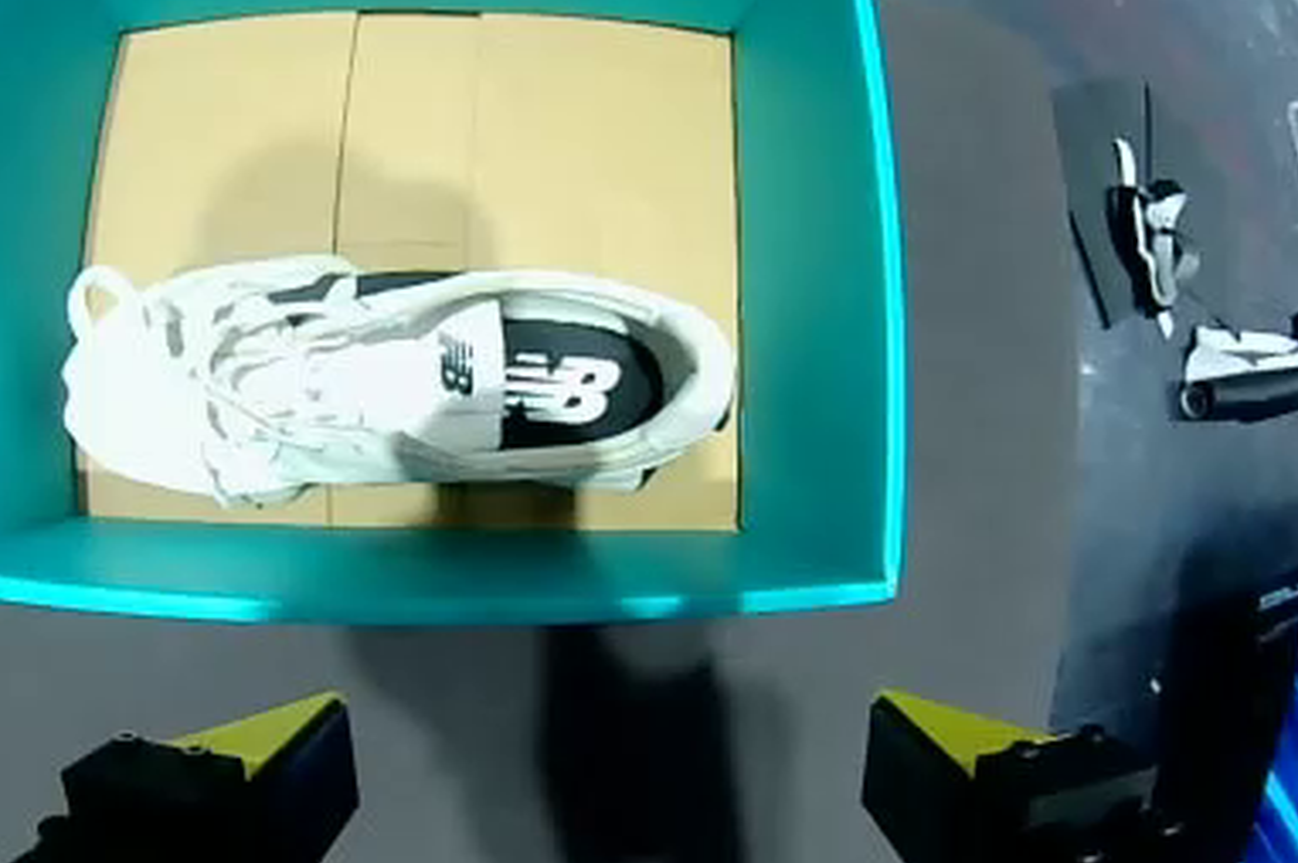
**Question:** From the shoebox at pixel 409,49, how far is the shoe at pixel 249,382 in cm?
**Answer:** approximately 20.6 centimeters

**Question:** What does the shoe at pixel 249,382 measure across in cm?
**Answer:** approximately 7.3 centimeters

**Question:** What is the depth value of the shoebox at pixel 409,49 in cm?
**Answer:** approximately 32.9 centimeters

